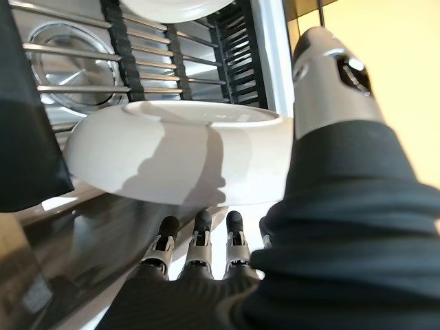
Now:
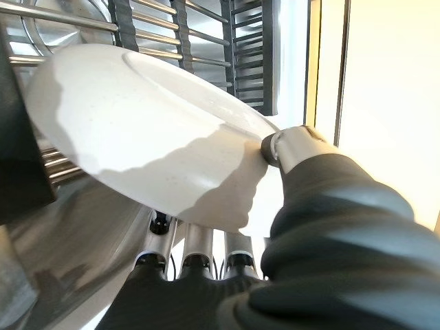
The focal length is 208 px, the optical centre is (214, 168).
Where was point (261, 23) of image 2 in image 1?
[247, 42]
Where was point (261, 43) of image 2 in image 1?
[250, 59]
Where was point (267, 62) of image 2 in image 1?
[258, 75]
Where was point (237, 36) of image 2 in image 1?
[228, 57]
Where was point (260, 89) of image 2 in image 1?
[256, 100]
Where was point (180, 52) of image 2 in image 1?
[178, 75]
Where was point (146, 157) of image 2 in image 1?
[155, 136]
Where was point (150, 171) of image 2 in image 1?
[159, 148]
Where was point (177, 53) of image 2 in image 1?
[175, 76]
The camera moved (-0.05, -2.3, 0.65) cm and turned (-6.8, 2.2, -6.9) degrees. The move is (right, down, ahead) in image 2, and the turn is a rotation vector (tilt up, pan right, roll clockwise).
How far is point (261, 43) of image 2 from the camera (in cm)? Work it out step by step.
In image 1: (250, 59)
Lens distortion: small
Without the rotation = (250, 59) rotated by (6.8, -2.2, 6.9) degrees = (259, 31)
Shift in y = 31 - 43 = -12 px
Pixels from centre = 31 - 168 = -137 px
Depth = (focal length × move down - pixels from centre × move ahead) / shift = (208 × (-2.3) - (-137) × 0.65) / (-12) = (-478.4 - (-89.05)) / (-12) = -389.35 / (-12) = 32.4 cm
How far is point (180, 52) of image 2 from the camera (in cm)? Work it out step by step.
In image 1: (178, 75)
Lens distortion: small
Without the rotation = (178, 75) rotated by (6.8, -2.2, 6.9) degrees = (181, 38)
Shift in y = 38 - 52 = -14 px
Pixels from centre = 38 - 168 = -130 px
Depth = (focal length × move down - pixels from centre × move ahead) / shift = (208 × (-2.3) - (-130) × 0.65) / (-14) = (-478.4 - (-84.5)) / (-14) = -393.9 / (-14) = 28.1 cm
